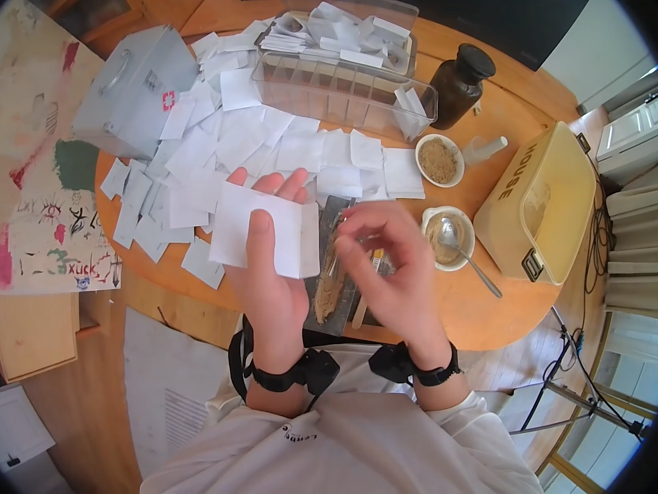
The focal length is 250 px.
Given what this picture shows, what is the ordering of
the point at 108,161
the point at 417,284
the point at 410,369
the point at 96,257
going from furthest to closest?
the point at 96,257
the point at 108,161
the point at 410,369
the point at 417,284

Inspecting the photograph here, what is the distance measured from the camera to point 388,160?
0.39 metres

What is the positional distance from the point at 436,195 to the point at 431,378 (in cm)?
28.3

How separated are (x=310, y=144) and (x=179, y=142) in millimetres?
232

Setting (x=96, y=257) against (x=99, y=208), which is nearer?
(x=99, y=208)

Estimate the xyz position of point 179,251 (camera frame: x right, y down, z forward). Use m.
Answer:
(-0.248, 0.009, 0.370)

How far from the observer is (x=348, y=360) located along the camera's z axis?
0.39 m

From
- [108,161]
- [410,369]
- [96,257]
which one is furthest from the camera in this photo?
[96,257]

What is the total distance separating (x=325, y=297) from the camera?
0.31 meters

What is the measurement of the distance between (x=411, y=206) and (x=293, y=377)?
301 mm

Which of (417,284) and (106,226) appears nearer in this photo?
(417,284)

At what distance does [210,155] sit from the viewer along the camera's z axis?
0.36 m

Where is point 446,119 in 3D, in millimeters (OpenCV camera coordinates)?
(214, -223, 377)

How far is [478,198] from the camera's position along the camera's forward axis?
1.322 ft

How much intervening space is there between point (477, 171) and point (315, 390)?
0.45 metres

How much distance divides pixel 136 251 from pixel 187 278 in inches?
4.90

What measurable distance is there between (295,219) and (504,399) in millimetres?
1488

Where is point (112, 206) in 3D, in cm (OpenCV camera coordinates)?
(-43.7, -8.0, 37.0)

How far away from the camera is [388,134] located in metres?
0.40

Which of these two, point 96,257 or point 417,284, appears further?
point 96,257

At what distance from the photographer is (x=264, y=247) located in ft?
0.50

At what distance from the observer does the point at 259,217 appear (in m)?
0.15

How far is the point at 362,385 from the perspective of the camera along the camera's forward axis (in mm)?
361
